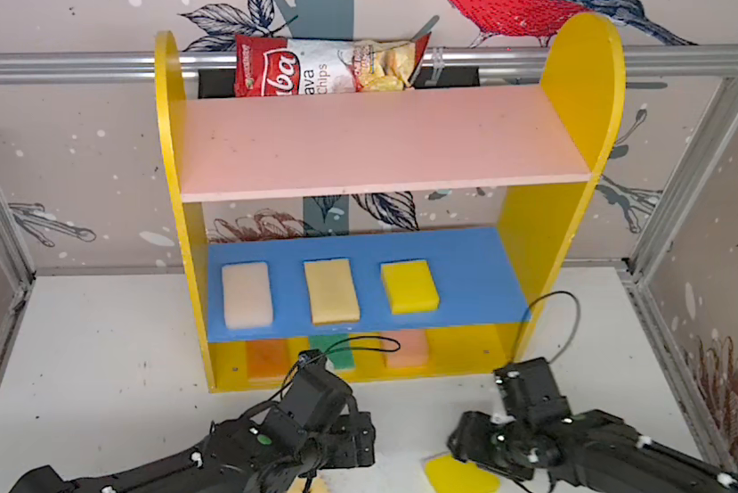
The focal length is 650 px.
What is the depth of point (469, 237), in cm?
120.6
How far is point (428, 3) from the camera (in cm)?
91.8
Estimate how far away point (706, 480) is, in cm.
53.0
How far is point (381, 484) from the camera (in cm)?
95.7
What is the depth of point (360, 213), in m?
1.198
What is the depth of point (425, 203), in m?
1.180
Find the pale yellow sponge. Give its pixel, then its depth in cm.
(334, 297), 98.0 cm
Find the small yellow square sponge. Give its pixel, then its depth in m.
(410, 285), 0.995 m
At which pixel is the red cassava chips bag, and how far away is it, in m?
(264, 65), 0.879 m
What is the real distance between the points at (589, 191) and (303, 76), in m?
0.399
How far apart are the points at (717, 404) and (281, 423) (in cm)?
79.9
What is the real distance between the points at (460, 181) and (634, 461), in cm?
36.0
